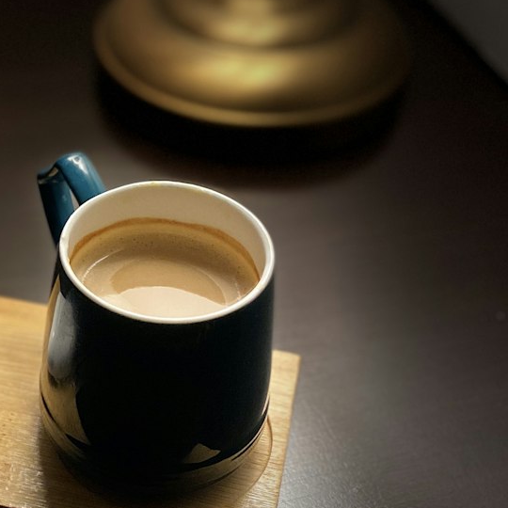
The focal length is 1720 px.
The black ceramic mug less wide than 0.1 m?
Yes
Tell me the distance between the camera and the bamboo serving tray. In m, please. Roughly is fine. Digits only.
0.56
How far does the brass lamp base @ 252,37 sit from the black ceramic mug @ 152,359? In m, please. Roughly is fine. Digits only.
0.24
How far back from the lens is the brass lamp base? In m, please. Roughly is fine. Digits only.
0.71
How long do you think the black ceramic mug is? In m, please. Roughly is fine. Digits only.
0.10
